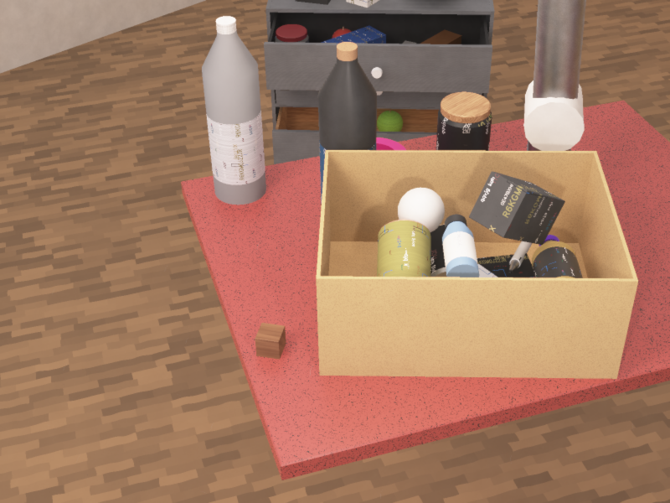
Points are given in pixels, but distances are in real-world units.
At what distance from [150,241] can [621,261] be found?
1.976 metres

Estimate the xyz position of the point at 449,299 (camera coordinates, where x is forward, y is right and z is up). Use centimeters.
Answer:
(127.9, 14.5, -6.1)

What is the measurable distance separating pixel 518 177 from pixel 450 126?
0.187 meters

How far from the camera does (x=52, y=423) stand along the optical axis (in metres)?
2.478

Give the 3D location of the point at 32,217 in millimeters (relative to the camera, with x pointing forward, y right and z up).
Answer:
(3161, -948, 106)

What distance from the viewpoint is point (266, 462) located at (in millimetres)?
2371

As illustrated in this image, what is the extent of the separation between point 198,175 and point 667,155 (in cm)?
186.5

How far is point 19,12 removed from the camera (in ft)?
12.656

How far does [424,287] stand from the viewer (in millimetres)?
1268

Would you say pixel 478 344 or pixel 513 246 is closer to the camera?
pixel 478 344

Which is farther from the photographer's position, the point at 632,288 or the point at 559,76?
the point at 559,76

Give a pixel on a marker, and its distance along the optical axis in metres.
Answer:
[519, 256], 1.423 metres

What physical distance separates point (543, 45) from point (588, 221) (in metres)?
0.270

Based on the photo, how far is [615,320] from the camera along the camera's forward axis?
1.292 meters

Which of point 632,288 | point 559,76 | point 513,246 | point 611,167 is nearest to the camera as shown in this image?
point 632,288

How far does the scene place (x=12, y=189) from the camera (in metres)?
3.288

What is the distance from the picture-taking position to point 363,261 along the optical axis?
155.7cm

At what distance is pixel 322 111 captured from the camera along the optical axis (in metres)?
1.498
